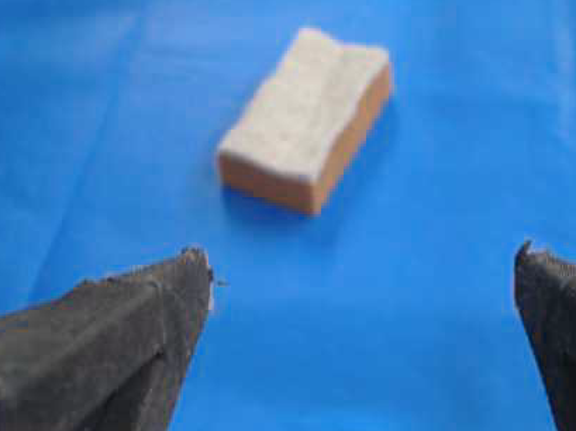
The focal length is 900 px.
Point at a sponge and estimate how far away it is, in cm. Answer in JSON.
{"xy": [307, 119], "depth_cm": 45.2}
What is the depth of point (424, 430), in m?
0.368
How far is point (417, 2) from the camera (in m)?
0.582
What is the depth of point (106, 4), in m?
0.577
